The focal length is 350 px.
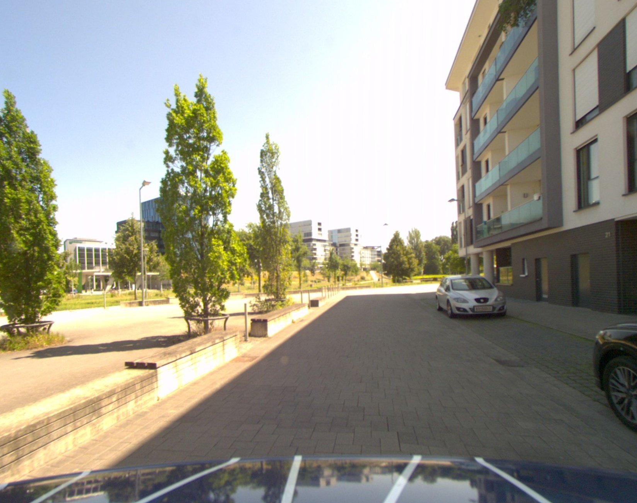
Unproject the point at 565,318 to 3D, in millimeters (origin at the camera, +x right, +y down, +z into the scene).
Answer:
(7638, 2129, 11330)

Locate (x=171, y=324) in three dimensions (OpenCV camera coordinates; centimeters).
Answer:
(-579, 287, 1318)

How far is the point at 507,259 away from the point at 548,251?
647 centimetres

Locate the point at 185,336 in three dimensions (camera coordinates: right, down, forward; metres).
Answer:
(-3.76, 2.36, 9.46)

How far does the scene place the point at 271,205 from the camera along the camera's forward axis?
16.8 metres

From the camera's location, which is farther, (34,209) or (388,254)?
(388,254)

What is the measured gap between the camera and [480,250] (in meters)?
25.8

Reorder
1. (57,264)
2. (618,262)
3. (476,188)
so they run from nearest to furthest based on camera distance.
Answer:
(57,264) → (618,262) → (476,188)

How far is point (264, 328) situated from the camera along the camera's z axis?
31.0ft

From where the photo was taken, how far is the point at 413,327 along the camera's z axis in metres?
10.9

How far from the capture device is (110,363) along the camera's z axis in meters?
7.23

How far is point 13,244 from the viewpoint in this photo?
8479 millimetres

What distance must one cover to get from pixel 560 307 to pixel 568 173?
519 cm

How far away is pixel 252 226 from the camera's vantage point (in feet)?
103

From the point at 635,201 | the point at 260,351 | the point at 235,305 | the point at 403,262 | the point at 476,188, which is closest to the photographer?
the point at 260,351

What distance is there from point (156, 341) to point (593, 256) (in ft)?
47.6

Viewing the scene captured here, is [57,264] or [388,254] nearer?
[57,264]

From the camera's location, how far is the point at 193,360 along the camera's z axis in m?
5.48

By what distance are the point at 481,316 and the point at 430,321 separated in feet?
5.40

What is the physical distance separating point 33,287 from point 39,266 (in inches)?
22.6

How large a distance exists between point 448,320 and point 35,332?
12779 mm

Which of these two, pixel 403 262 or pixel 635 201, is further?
pixel 403 262

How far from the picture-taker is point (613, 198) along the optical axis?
11.6 m
